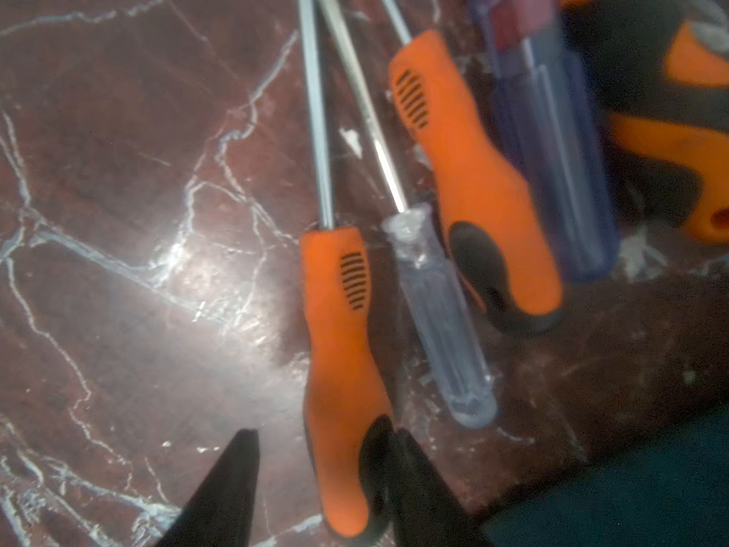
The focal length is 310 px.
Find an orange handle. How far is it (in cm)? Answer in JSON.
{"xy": [493, 234], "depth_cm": 8.1}
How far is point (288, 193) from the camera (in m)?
0.10
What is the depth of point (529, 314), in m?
0.08
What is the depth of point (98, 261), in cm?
11.4
